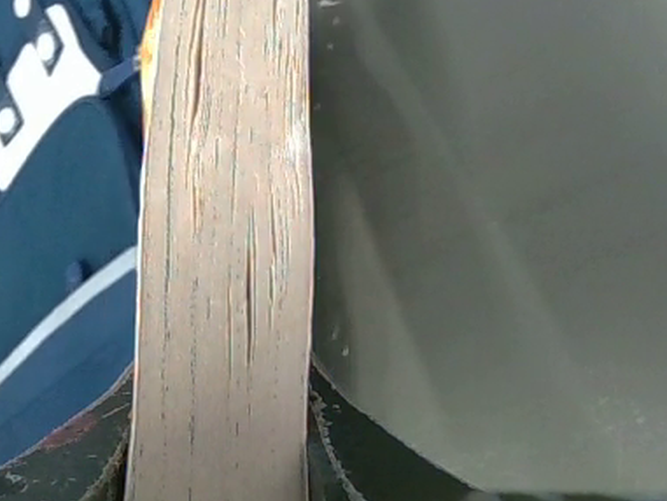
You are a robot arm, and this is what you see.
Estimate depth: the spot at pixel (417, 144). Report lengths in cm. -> 30 cm
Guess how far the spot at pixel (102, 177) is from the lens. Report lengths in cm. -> 32 cm
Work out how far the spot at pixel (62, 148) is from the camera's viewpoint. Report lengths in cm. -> 34 cm
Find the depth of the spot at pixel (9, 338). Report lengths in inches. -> 15 in
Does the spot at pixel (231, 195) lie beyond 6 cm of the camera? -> Yes
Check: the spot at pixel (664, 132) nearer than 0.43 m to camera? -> Yes
